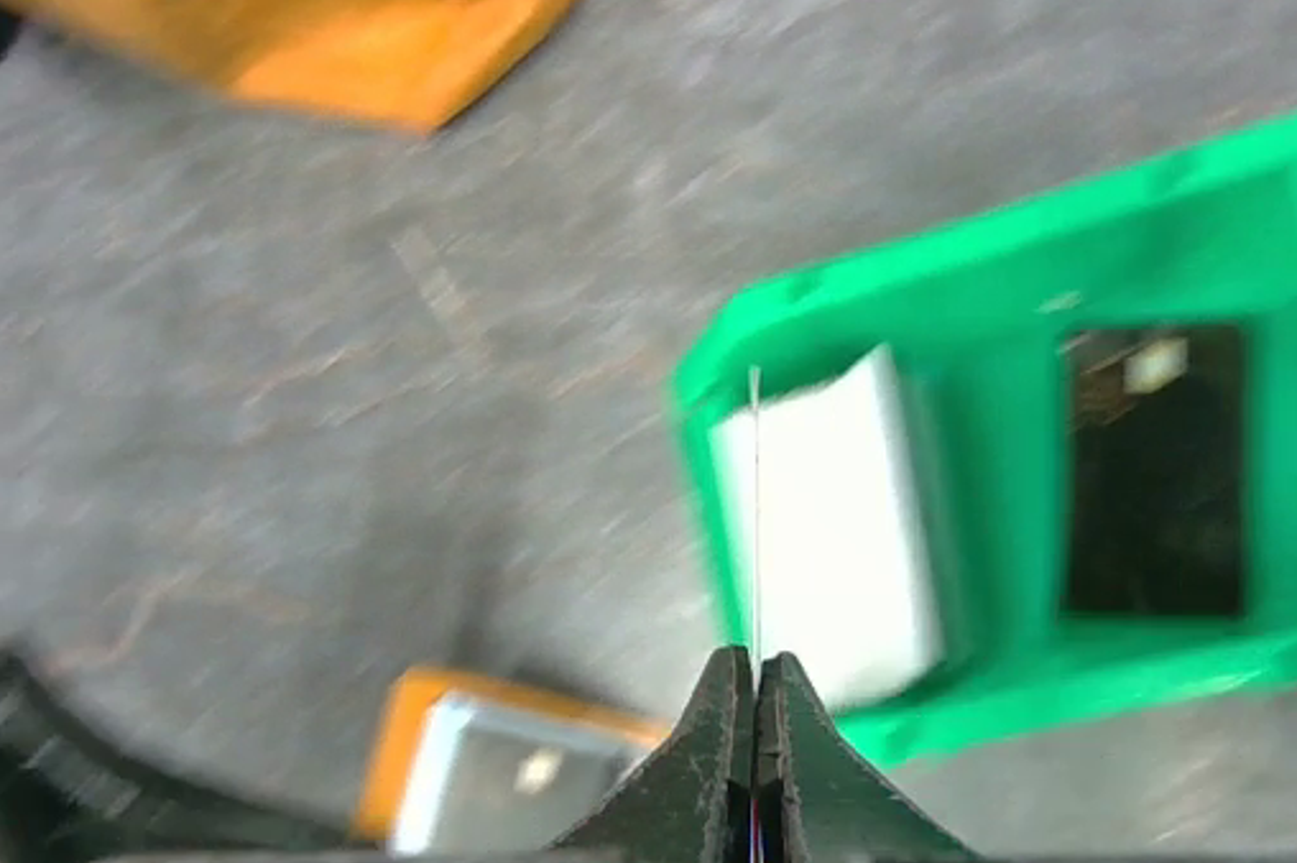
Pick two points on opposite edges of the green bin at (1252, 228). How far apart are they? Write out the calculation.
Actual size ~ 12.1 cm
Edges: (997, 210), (1131, 708)
Size in the image = sqrt((1131 - 997)**2 + (708 - 210)**2) = 516 px
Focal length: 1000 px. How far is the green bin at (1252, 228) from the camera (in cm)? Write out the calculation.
Depth = focal length * actual size / size in the image = 1000 * 12.1 / 516 = 23.4 cm
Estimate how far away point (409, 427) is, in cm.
37.0
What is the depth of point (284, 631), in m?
0.382
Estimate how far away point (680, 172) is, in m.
0.344
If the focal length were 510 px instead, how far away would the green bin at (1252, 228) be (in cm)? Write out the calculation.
Depth = focal length * actual size / size in the image = 510 * 12.1 / 516 = 12.0 cm
